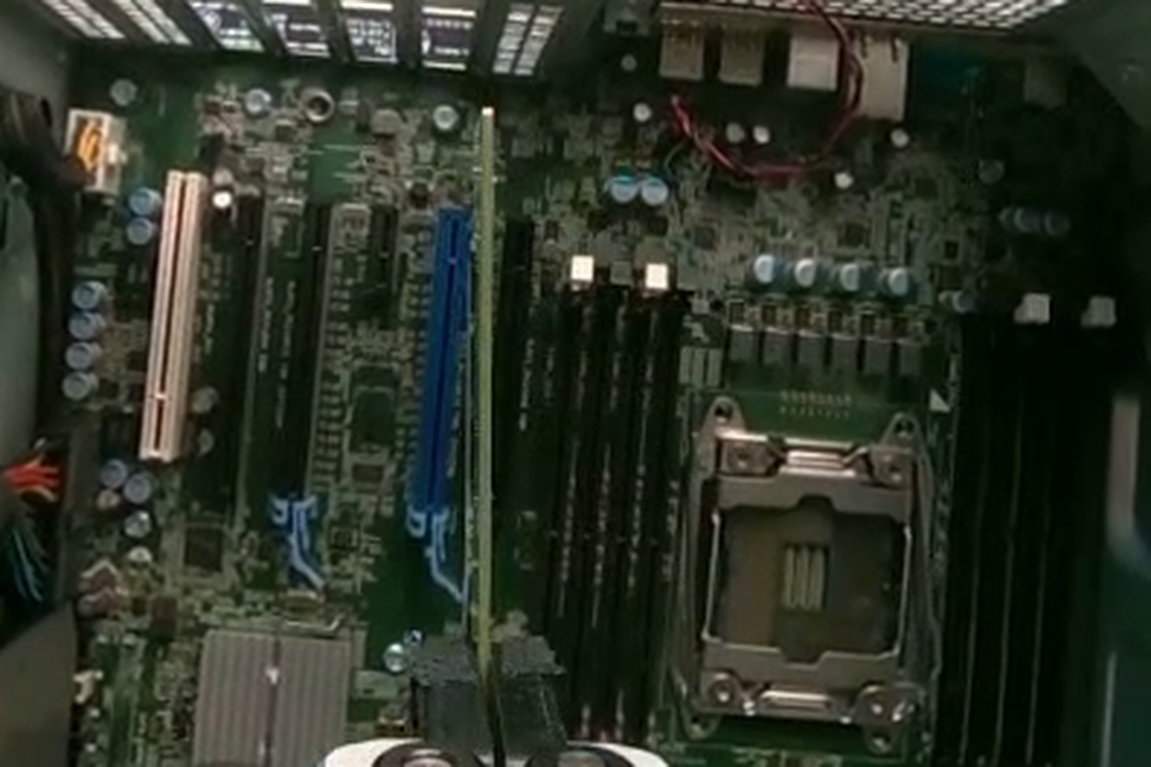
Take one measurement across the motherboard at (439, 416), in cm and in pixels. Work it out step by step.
Actual size ≈ 30.7 cm
Edge pixels: (74, 416), (1068, 416)
Size in the image = 1068 - 74 = 994 px
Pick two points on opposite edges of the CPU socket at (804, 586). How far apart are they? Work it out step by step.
Actual size ≈ 8.4 cm
Edge pixels: (796, 719), (814, 441)
Size in the image = √((814 - 796)² + (719 - 441)²) = 279 px
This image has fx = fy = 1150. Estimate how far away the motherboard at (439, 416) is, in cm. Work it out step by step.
Distance = focal length × actual size / size in the image = 1150 × 30.7 / 994 = 35.5 cm
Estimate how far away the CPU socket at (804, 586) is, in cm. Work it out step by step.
Distance = focal length × actual size / size in the image = 1150 × 8.4 / 279 = 34.6 cm
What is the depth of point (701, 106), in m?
0.357
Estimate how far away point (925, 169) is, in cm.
35.8
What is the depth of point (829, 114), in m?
0.356
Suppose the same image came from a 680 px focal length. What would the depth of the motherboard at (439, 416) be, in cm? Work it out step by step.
Distance = focal length × actual size / size in the image = 680 × 30.7 / 994 = 21.0 cm
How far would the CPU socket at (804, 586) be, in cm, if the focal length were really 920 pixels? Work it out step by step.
Distance = focal length × actual size / size in the image = 920 × 8.4 / 279 = 27.7 cm
